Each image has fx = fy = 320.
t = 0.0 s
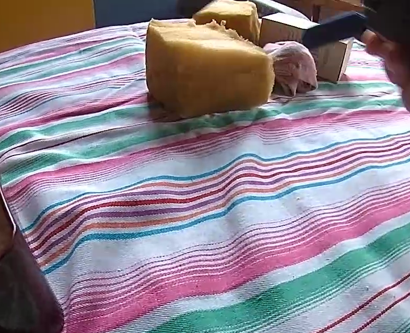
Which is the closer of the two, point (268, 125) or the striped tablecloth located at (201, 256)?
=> striped tablecloth located at (201, 256)
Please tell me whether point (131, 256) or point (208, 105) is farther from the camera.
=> point (208, 105)
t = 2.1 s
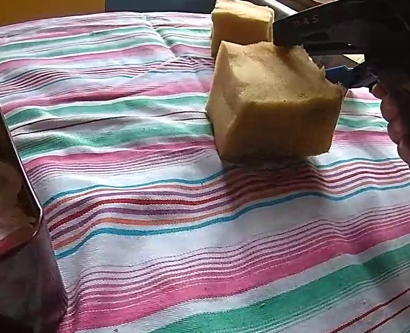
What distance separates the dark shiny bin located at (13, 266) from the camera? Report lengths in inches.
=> 2.8
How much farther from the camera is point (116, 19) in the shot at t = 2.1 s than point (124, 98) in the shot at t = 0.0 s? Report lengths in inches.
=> 5.7
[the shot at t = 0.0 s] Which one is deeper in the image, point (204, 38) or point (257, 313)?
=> point (204, 38)
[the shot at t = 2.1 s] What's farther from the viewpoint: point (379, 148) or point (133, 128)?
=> point (379, 148)
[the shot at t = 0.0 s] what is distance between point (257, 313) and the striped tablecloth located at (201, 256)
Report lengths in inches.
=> 1.4
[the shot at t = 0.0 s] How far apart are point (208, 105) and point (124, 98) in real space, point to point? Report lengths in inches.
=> 2.9
